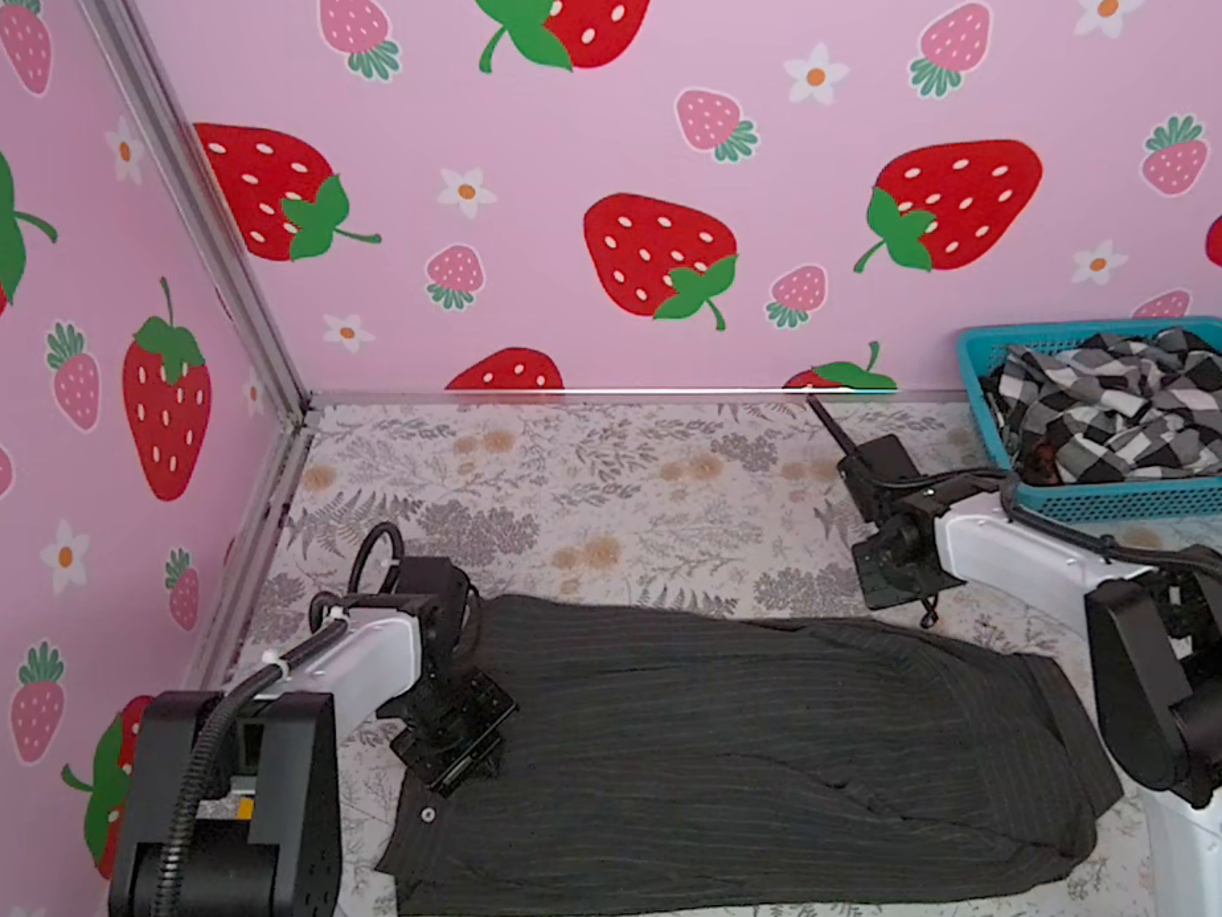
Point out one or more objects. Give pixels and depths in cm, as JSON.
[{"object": "teal plastic basket", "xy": [1075, 413], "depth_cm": 107.7}, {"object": "black white checkered shirt", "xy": [1075, 412], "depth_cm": 107.7}]
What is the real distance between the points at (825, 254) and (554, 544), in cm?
45.6
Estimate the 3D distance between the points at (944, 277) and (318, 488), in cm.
77.9
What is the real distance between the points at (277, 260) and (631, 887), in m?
0.791
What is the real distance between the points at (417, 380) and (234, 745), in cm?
80.3
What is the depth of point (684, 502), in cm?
113.3
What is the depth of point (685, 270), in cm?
113.1
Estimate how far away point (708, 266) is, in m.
1.129
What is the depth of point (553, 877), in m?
0.849
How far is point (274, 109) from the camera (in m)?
0.972
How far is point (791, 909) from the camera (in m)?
0.842
